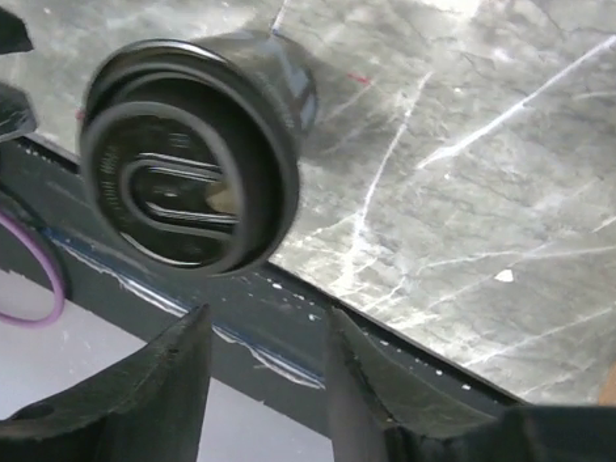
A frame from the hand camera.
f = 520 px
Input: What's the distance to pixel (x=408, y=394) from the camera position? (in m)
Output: That's 0.08 m.
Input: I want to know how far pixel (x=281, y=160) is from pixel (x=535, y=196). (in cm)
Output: They're about 15 cm apart.
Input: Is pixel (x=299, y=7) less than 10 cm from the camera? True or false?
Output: False
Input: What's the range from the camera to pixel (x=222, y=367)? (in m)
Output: Close to 0.39 m.
